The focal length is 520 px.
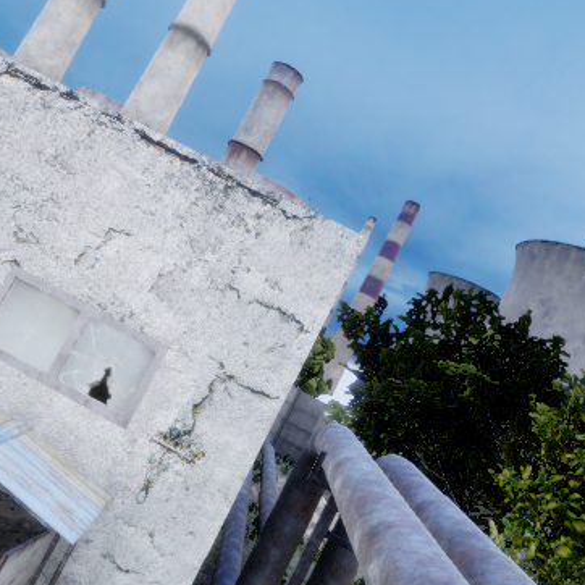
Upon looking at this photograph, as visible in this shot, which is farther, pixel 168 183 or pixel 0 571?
pixel 168 183

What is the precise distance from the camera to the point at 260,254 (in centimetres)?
771

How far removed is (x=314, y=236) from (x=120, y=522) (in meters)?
4.98

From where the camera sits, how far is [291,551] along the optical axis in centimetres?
798

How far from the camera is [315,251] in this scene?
7.76 metres

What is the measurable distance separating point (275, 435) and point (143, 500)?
22.3 meters

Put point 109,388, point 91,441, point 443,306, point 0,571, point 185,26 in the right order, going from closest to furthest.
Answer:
1. point 0,571
2. point 91,441
3. point 443,306
4. point 109,388
5. point 185,26

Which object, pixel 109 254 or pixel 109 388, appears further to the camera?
pixel 109 388

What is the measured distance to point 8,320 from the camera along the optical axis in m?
20.1

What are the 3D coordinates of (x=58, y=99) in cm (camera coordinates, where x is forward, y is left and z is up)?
(771, 367, 303)

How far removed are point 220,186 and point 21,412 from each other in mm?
4437

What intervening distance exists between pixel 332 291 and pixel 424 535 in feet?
14.3

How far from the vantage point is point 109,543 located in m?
7.37

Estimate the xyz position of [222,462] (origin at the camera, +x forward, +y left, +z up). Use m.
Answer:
(7.51, 1.04, -2.43)

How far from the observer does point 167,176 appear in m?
7.72

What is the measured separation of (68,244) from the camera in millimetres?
7586

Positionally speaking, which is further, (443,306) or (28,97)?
(443,306)

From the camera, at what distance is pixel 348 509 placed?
4666 mm

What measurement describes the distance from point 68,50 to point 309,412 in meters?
24.5

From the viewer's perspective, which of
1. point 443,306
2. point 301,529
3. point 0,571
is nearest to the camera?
point 0,571

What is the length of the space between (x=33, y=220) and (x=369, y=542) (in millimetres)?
6517

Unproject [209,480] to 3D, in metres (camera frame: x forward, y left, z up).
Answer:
(7.49, 1.22, -2.67)

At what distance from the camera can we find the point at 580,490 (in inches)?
330
